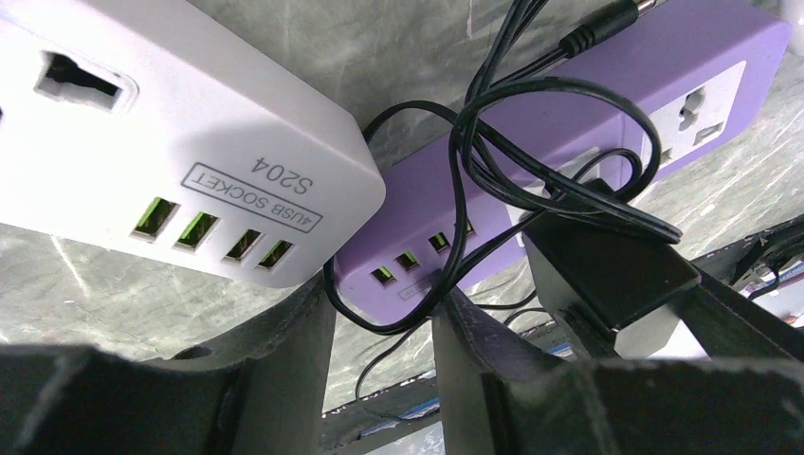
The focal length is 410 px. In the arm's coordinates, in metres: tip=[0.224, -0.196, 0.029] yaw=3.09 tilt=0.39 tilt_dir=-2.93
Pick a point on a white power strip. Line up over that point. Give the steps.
White power strip: at (185, 161)
Spot straight below the gripper: (384, 278)
Error right in the picture ≈ -0.045 m
Error up in the picture ≈ 0.069 m
Picture right, in the arm's axes = (cos(yaw), sin(yaw)) = (cos(3.09), sin(3.09)) = (-0.999, 0.052)
Picture up, in the arm's axes = (-sin(yaw), cos(yaw)) = (-0.052, -0.999)
Move = error right * picture right + error up * picture up = -0.045 * (-0.999, 0.052) + 0.069 * (-0.052, -0.999) = (0.041, -0.071) m
New position = tip + move = (0.224, -0.196) + (0.041, -0.071) = (0.265, -0.267) m
Length of the move = sqrt(0.041^2 + (-0.071)^2) = 0.082 m
Already lined up (within 0.02 m)? 0.082 >= 0.02, so no
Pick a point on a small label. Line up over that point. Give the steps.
Small label: at (205, 180)
Spot straight below the gripper: (384, 278)
Error right in the picture ≈ -0.042 m
Error up in the picture ≈ 0.063 m
Picture right, in the arm's axes = (cos(yaw), sin(yaw)) = (cos(3.09), sin(3.09)) = (-0.999, 0.052)
Picture up, in the arm's axes = (-sin(yaw), cos(yaw)) = (-0.052, -0.999)
Move = error right * picture right + error up * picture up = -0.042 * (-0.999, 0.052) + 0.063 * (-0.052, -0.999) = (0.039, -0.065) m
New position = tip + move = (0.224, -0.196) + (0.039, -0.065) = (0.263, -0.261) m
Length of the move = sqrt(0.039^2 + (-0.065)^2) = 0.076 m
Already lined up (within 0.02 m)? 0.076 >= 0.02, so no
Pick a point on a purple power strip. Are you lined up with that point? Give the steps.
Purple power strip: at (696, 35)
Spot straight below the gripper: (384, 278)
Error right in the picture ≈ 0.100 m
Error up in the picture ≈ 0.074 m
Picture right, in the arm's axes = (cos(yaw), sin(yaw)) = (cos(3.09), sin(3.09)) = (-0.999, 0.052)
Picture up, in the arm's axes = (-sin(yaw), cos(yaw)) = (-0.052, -0.999)
Move = error right * picture right + error up * picture up = 0.100 * (-0.999, 0.052) + 0.074 * (-0.052, -0.999) = (-0.104, -0.069) m
New position = tip + move = (0.224, -0.196) + (-0.104, -0.069) = (0.120, -0.265) m
Length of the move = sqrt((-0.104)^2 + (-0.069)^2) = 0.125 m
Lined up (within 0.02 m)? 0.125 >= 0.02, so no
